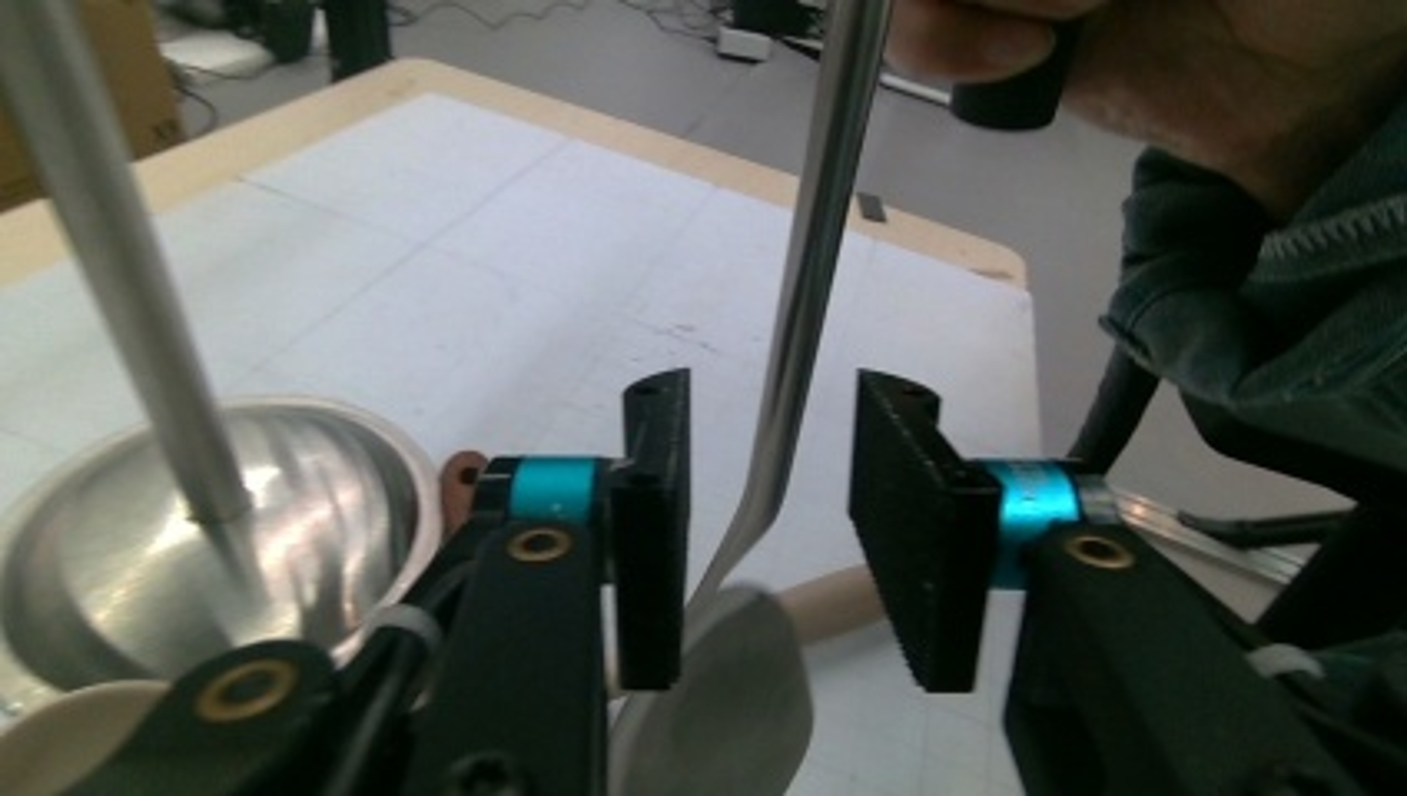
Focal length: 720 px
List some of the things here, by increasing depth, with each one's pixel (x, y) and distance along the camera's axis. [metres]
1. metal bowl: [104, 572]; 0.244 m
2. metal ladle: [194, 535]; 0.258 m
3. cardboard box: [107, 54]; 1.398 m
4. white power adapter: [738, 44]; 2.738 m

